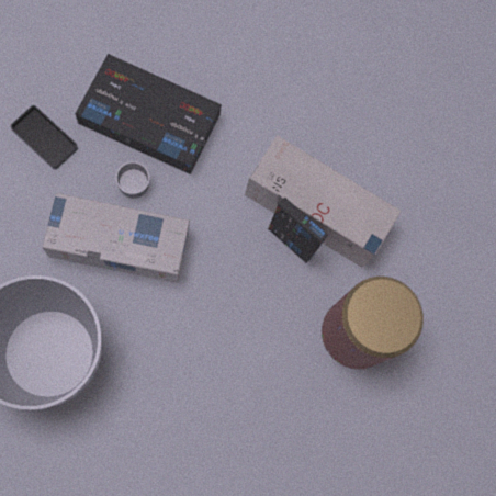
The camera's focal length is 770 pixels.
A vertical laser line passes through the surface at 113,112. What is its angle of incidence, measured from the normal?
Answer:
0°.
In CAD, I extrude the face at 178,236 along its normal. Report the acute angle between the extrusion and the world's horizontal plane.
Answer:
89°.
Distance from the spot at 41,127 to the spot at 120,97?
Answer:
9 cm.
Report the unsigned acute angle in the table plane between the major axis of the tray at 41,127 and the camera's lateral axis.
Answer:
42°.
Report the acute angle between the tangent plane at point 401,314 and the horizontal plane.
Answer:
0°.
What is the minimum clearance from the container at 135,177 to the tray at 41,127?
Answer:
5 cm.
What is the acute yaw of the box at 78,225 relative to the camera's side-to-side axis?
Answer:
11°.
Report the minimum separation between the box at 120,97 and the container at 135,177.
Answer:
2 cm.
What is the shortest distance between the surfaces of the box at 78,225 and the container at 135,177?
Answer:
2 cm.
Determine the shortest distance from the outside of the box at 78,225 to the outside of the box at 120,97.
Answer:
6 cm.
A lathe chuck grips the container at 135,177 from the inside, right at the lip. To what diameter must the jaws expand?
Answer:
3 cm.
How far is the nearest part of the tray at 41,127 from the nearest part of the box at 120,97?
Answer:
2 cm.
